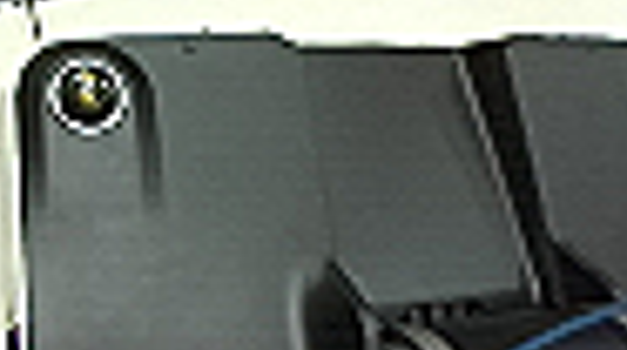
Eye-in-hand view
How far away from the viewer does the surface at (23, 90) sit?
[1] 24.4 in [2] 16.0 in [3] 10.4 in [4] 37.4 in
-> 2
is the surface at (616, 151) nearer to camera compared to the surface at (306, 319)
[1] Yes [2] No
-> 2
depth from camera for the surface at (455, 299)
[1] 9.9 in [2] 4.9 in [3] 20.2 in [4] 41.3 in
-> 3
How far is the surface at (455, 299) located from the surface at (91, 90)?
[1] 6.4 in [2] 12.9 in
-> 2
